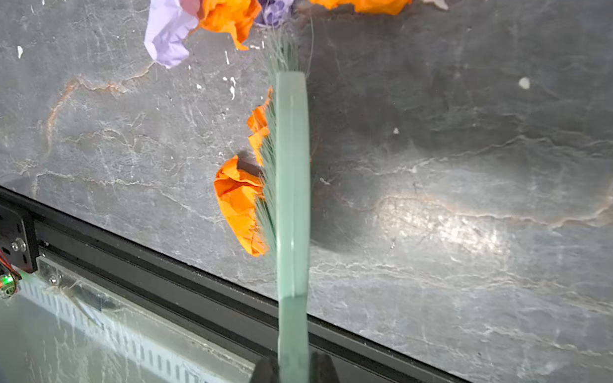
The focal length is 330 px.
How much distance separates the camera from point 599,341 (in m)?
0.169

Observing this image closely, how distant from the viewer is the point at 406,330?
0.208 meters

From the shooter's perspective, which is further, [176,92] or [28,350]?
[28,350]

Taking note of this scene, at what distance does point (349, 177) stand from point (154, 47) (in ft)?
0.407

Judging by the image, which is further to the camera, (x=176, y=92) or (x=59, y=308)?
(x=59, y=308)

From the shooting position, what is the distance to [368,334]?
0.220 metres

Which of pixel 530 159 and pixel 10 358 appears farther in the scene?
pixel 10 358

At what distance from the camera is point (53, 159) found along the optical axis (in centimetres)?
29.8

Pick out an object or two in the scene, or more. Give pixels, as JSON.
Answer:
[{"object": "green brush", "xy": [291, 195]}]

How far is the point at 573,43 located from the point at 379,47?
79 millimetres

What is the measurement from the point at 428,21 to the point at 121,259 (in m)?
0.299

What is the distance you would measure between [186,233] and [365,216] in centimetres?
14.4

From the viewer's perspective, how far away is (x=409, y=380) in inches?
8.60

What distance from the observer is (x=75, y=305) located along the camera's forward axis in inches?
13.49

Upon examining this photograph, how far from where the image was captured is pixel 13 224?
13.27 inches

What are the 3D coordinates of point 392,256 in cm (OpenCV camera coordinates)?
(4.9, 3.5, 19.8)

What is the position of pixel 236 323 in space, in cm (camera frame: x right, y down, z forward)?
(-5.6, 9.7, 26.2)

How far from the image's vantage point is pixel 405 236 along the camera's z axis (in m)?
0.191
